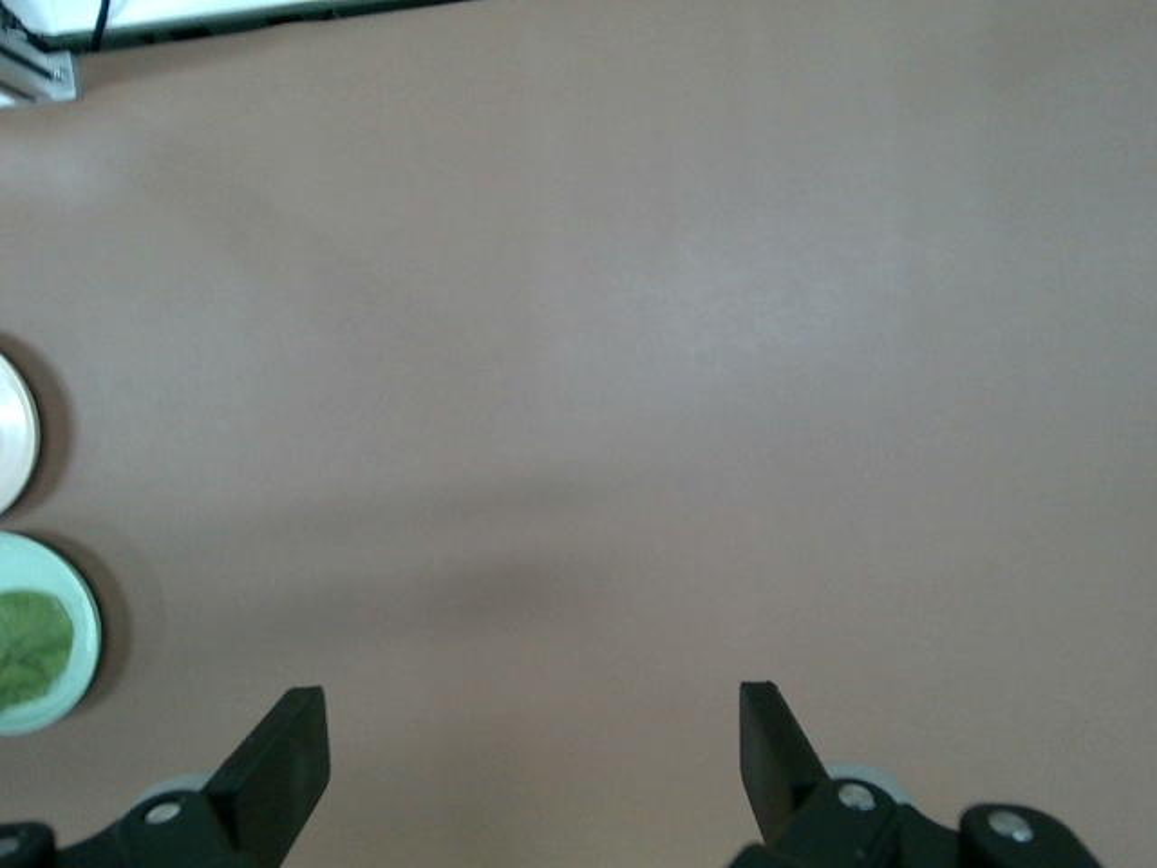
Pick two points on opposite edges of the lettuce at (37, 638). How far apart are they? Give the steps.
Real span: about 10.4 cm
Edge pixels: (37, 592), (37, 697)
Span in pixels = 697 - 592 = 105 px
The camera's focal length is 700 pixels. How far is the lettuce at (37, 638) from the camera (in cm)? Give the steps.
Depth = focal length * real span / span in pixels = 700 * 10.4 / 105 = 69.3 cm
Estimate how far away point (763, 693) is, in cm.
13.9
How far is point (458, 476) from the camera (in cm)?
66.1
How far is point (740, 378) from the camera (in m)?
0.636
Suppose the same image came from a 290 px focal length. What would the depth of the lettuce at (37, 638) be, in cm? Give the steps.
Depth = focal length * real span / span in pixels = 290 * 10.4 / 105 = 28.7 cm
